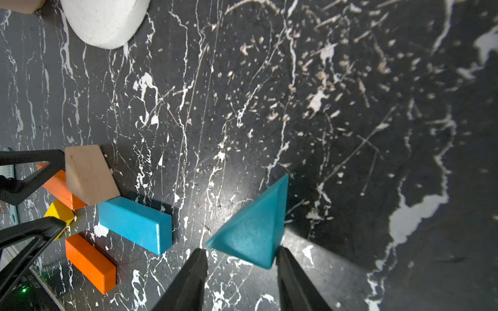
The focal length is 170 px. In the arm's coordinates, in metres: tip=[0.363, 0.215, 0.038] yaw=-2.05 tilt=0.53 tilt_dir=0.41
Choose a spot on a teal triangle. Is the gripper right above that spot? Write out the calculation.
Teal triangle: at (253, 229)
Where the gripper would land: (260, 230)
Error right in the picture ≈ 0.008 m (measured in the arm's xy plane; from this camera angle, the point appears left of the landing spot)
Error up in the picture ≈ 0.021 m
Picture right, in the arm's axes = (cos(yaw), sin(yaw)) = (cos(-2.05), sin(-2.05)) = (-0.461, -0.887)
Picture up, in the arm's axes = (-sin(yaw), cos(yaw)) = (0.887, -0.461)
Move = error right × picture right + error up × picture up = 0.008 × (-0.461, -0.887) + 0.021 × (0.887, -0.461) = (0.015, -0.017) m
New position = tip + move = (0.363, 0.215) + (0.015, -0.017) = (0.378, 0.198) m
Length of the move = √(0.015² + (-0.017)²) = 0.023 m
Lined up (within 0.02 m)? 0.023 ≥ 0.02, so no
